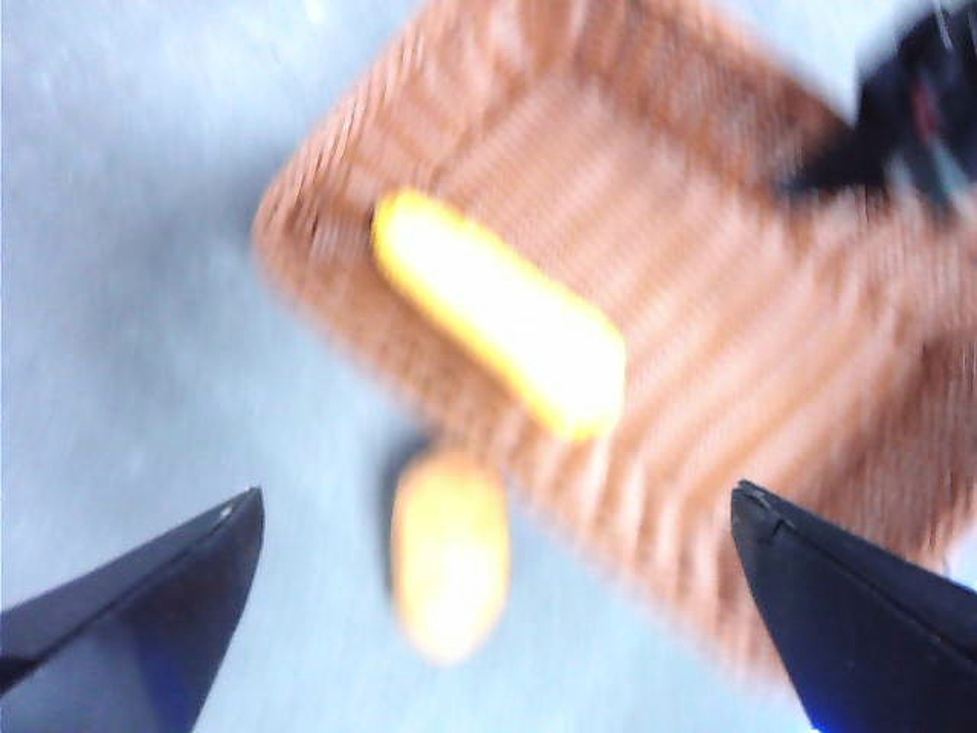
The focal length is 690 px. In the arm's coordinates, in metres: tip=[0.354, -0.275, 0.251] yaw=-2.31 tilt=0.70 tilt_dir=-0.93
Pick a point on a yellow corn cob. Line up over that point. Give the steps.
Yellow corn cob: pixel (498, 312)
Going straight down, the gripper lands at: (431, 563)
Gap right in the image ≈ 0.024 m
Gap up in the image ≈ 0.107 m
Image right, in the arm's axes = (cos(yaw), sin(yaw)) = (cos(-2.31), sin(-2.31)) = (-0.674, -0.739)
Image up, in the arm's axes = (-sin(yaw), cos(yaw)) = (0.739, -0.674)
Move = gap right * image right + gap up * image up = 0.024 * (-0.674, -0.739) + 0.107 * (0.739, -0.674) = (0.063, -0.090) m
New position = tip + move = (0.354, -0.275) + (0.063, -0.090) = (0.417, -0.365) m
Length of the move = sqrt(0.063^2 + (-0.090)^2) = 0.110 m
Lined up to begin with (within 0.02 m)? 0.110 >= 0.02, so no
